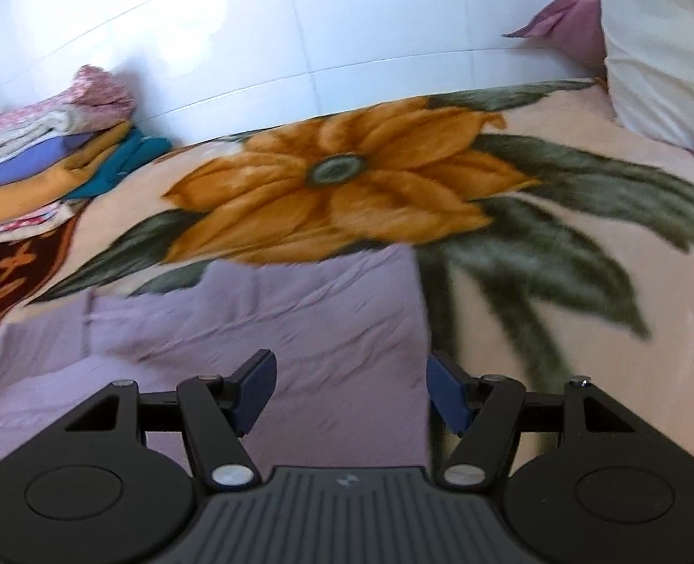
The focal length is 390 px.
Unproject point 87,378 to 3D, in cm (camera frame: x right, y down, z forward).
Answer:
(-19.0, 7.3, 23.7)

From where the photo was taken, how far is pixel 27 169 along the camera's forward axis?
0.512m

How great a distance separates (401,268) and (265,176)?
0.342 metres

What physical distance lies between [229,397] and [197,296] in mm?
211

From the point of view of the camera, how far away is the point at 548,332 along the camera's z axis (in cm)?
20.1

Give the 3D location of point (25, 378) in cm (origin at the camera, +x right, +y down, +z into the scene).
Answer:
(-28.7, 9.0, 25.4)

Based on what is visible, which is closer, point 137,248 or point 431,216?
point 431,216

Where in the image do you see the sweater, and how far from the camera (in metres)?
[256, 326], 0.246 metres

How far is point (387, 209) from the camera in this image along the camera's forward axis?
0.401 m

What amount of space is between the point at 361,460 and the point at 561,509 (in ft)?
0.415

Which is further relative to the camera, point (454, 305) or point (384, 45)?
point (384, 45)

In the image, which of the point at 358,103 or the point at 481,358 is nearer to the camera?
the point at 481,358

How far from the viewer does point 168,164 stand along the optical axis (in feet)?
2.001

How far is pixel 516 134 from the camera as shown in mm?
476

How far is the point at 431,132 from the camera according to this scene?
1.676 ft

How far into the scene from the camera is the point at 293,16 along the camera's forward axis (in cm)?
62.3

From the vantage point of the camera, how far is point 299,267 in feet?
0.939

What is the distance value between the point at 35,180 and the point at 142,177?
0.216 m
